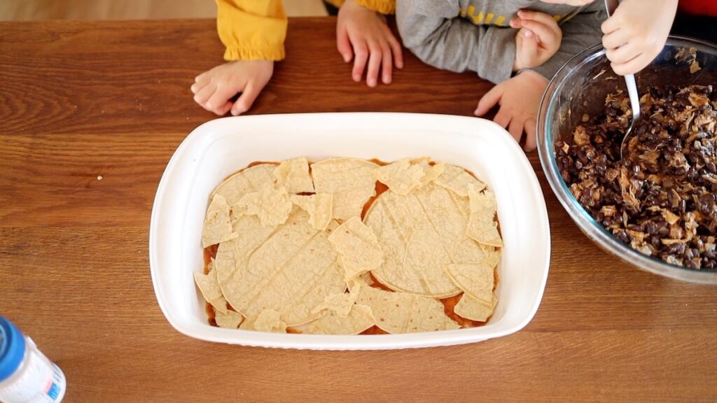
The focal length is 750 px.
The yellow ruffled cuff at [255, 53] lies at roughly 75.5 centimeters from the camera.
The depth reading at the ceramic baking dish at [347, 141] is 72.5 centimeters.
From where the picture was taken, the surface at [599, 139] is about 68.6 centimeters away.
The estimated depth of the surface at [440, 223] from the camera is 70.0 centimeters.
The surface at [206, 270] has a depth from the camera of 68.5 centimeters.
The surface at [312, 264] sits 68.4 centimeters from the camera.
